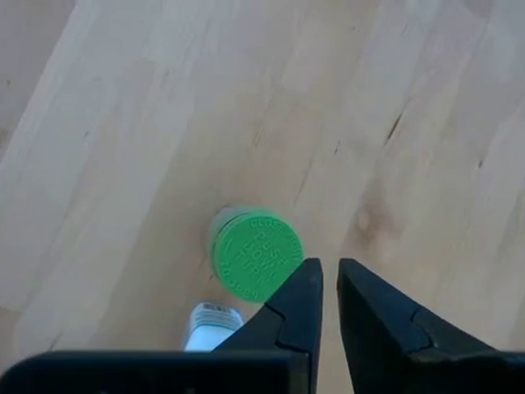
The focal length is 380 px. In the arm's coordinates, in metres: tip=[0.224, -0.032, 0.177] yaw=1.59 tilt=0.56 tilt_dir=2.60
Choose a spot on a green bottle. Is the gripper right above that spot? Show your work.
Green bottle: at (254, 253)
Where the gripper would land: (261, 273)
Gap right in the image ≈ -0.004 m
Gap up in the image ≈ 0.009 m
Image right, in the arm's axes = (cos(yaw), sin(yaw)) = (cos(1.59), sin(1.59)) = (-0.019, 1.000)
Image up, in the arm's axes = (-sin(yaw), cos(yaw)) = (-1.000, -0.019)
Move = gap right × image right + gap up × image up = -0.004 × (-0.019, 1.000) + 0.009 × (-1.000, -0.019) = (-0.009, -0.004) m
Target = tip + move = (0.224, -0.032) + (-0.009, -0.004) = (0.215, -0.036) m
Length of the move = √((-0.009)² + (-0.004)²) = 0.010 m
Lined up (within 0.02 m)? 0.010 < 0.02, so yes
